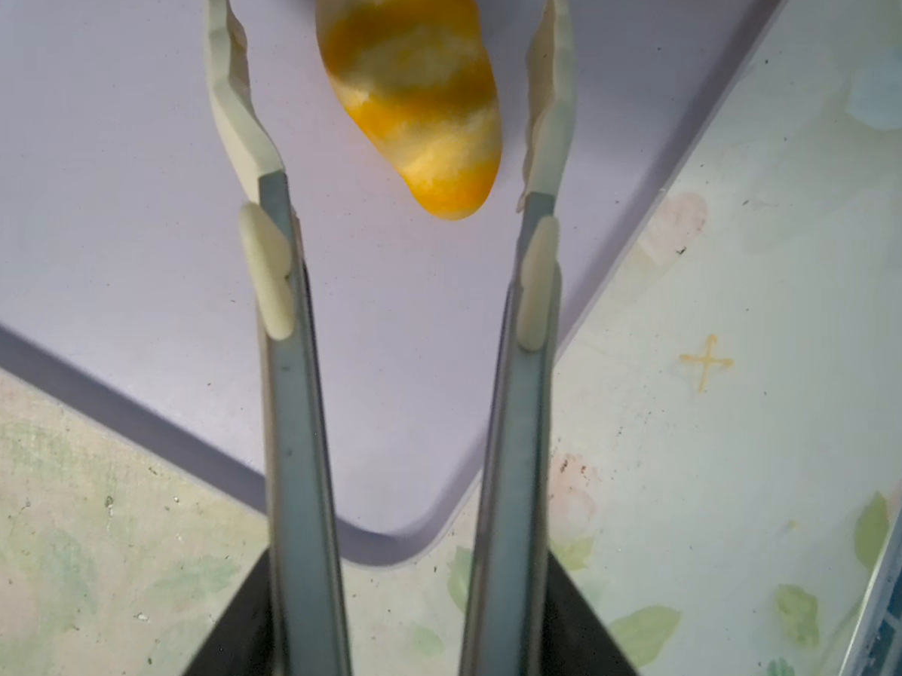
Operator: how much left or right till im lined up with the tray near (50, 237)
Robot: Left: 14.4 centimeters
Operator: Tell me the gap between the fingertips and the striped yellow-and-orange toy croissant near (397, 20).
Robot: 14.6 centimeters
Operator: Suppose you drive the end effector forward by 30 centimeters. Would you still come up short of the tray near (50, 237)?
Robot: No
